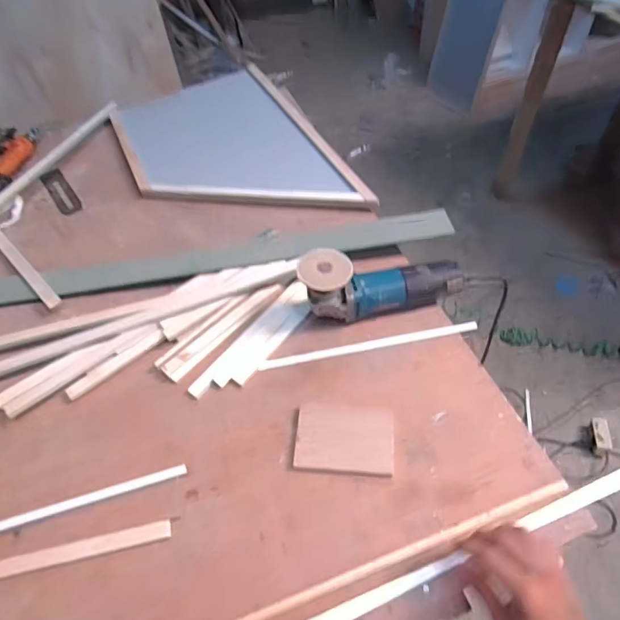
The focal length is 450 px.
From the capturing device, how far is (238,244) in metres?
0.873

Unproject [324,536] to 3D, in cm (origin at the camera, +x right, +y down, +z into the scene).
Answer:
(1.8, 27.6, 55.3)

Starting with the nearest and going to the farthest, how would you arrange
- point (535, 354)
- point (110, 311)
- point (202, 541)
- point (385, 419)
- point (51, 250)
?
point (202, 541), point (385, 419), point (110, 311), point (51, 250), point (535, 354)

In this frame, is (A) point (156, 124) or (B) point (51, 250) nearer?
(B) point (51, 250)

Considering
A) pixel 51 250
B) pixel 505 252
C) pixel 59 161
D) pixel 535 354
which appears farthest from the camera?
pixel 505 252

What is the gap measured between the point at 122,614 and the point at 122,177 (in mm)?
853

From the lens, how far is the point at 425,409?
0.635 meters

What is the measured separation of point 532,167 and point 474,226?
35.9 cm

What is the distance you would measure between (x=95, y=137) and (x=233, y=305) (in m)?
0.719

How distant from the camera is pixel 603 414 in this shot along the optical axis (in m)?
1.539

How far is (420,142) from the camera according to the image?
2.425 metres

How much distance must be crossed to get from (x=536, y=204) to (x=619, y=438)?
1.095 meters

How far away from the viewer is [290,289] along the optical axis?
0.769 meters

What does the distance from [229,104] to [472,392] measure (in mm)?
929

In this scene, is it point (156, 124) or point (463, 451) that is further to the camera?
point (156, 124)

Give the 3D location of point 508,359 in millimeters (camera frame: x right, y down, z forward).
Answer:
(727, 180, 1665)

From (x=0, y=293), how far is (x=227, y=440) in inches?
20.72

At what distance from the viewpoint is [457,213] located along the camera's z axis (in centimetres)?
229.8

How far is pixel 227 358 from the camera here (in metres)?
0.703

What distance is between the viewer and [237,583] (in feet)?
1.745

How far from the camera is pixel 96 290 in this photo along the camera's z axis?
0.823 meters

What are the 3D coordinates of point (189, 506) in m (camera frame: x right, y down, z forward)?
(-0.153, 0.248, 0.575)

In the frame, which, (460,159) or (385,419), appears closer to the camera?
(385,419)
